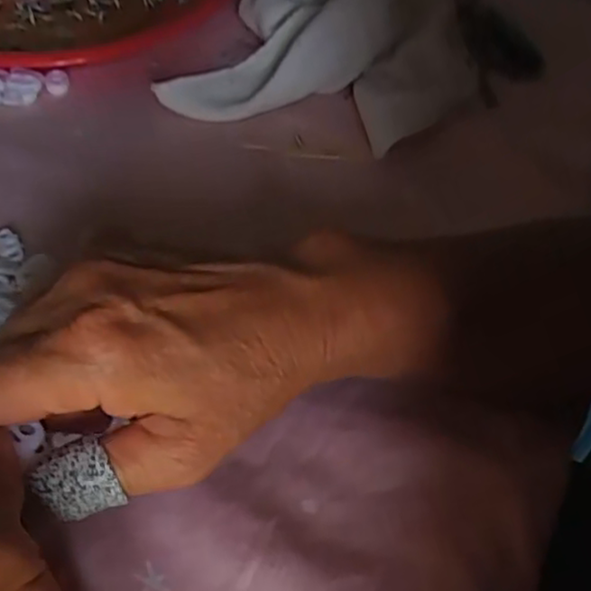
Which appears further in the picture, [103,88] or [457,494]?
[103,88]

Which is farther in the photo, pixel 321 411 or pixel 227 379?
pixel 321 411

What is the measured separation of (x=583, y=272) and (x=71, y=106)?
1.035 ft

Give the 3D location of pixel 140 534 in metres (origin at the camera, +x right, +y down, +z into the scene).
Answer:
(-0.056, 0.087, 0.250)

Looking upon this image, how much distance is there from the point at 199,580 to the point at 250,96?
0.994 ft

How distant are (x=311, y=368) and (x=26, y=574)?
0.116 m

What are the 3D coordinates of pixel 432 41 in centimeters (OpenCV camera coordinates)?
(7.6, -14.2, 42.9)

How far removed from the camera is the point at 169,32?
470mm

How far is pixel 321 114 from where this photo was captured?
1.498ft

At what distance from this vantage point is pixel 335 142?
1.442 feet

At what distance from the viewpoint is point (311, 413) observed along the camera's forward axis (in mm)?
290

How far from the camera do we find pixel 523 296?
0.931 ft

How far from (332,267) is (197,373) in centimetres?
6.5

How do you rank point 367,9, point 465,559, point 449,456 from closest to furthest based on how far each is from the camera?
1. point 465,559
2. point 449,456
3. point 367,9

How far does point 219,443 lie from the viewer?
9.12 inches

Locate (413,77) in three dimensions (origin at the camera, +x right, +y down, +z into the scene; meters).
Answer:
(0.067, -0.124, 0.437)

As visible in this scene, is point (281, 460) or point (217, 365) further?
point (281, 460)

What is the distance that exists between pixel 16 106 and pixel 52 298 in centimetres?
26.7

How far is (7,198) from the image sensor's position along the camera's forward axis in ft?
1.312

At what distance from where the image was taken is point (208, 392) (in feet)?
0.743

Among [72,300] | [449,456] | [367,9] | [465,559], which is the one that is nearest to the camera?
[72,300]

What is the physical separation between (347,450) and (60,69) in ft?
1.040

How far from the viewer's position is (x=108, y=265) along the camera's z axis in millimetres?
226
